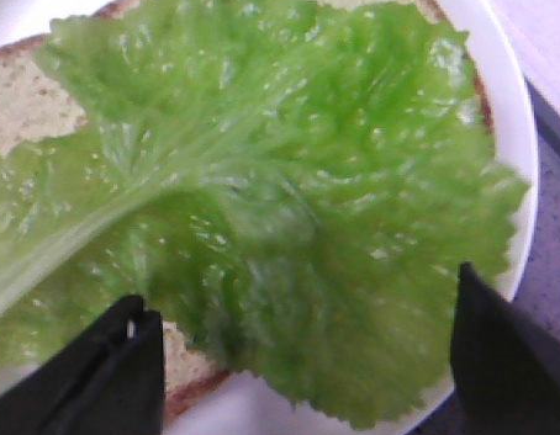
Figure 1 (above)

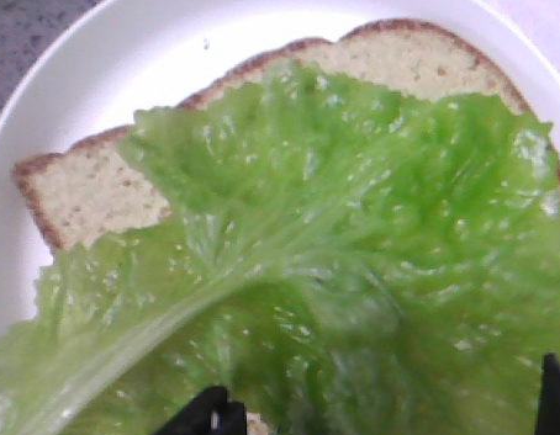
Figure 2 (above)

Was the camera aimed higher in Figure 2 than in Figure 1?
yes
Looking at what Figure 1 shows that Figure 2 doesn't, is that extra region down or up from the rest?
down
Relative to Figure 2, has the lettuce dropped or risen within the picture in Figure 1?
risen
